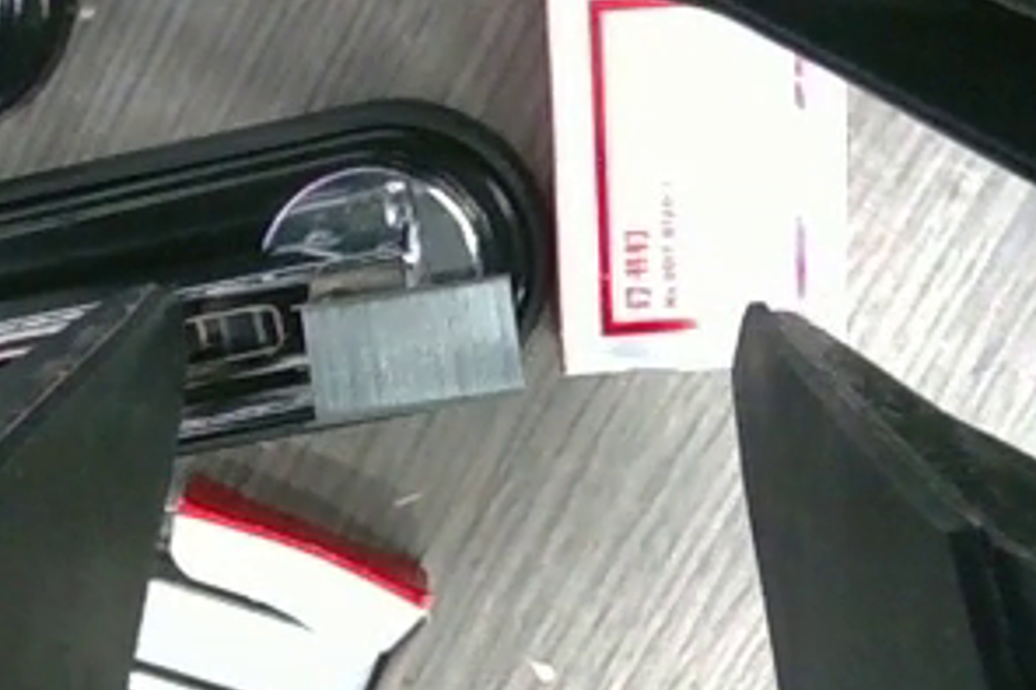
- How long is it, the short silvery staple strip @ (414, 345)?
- approximately 2.4 cm
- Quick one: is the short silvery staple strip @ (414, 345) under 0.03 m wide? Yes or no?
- yes
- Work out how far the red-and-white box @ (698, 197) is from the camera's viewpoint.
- approximately 17.0 cm
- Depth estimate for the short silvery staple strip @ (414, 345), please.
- approximately 15.8 cm
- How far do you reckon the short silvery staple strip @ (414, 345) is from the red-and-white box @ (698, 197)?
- approximately 4.0 cm
